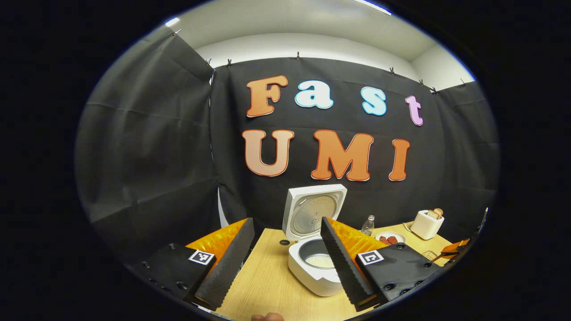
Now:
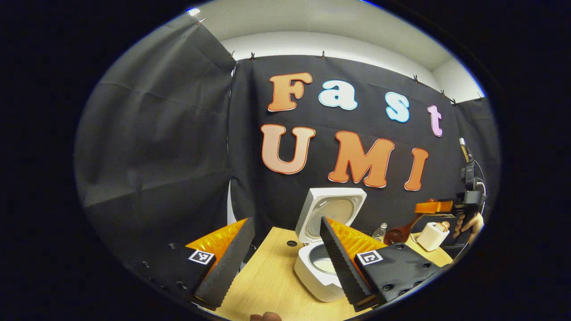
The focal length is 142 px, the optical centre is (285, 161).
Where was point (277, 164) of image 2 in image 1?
[261, 168]
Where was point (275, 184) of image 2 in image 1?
[262, 187]
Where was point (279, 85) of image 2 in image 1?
[256, 90]
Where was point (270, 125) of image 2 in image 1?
[250, 130]
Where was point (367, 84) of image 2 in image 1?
[342, 82]
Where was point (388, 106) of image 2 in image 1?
[364, 101]
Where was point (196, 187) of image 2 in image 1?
[187, 196]
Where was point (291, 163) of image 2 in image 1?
[274, 165]
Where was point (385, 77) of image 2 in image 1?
[360, 72]
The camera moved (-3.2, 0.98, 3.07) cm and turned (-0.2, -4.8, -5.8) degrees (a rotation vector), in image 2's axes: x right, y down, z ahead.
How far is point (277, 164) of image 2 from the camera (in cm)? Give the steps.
Same point in image 1: (261, 168)
Lens distortion: small
Without the rotation = (261, 168) rotated by (0.2, 4.8, 5.8) degrees = (273, 166)
Disparity in x = 273 − 277 = -4 px, too small to triangulate
Depth by eye ≈ 85.1 cm
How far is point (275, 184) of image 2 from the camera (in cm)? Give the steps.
Same point in image 1: (262, 187)
Lens distortion: small
Without the rotation = (262, 187) rotated by (0.2, 4.8, 5.8) degrees = (272, 184)
Disparity in x = 272 − 275 = -3 px, too small to triangulate
Depth by eye ≈ 87.6 cm
